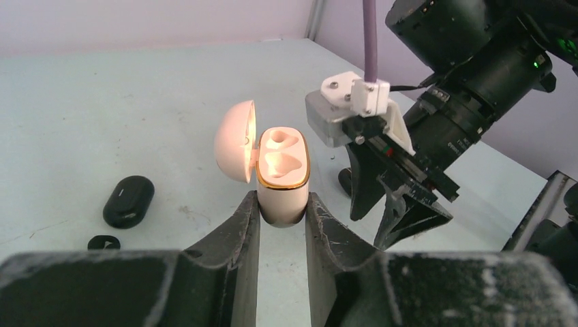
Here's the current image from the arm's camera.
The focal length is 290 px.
Is it more than 600 mm from the camera to the spot at <527, 229>?
=> no
Depth estimate for the spot at <264, 290>, please. (Unit: millimeters)
=> approximately 284 mm
Depth to the spot at <523, 162>, please. (Unit: millimeters)
=> approximately 624 mm
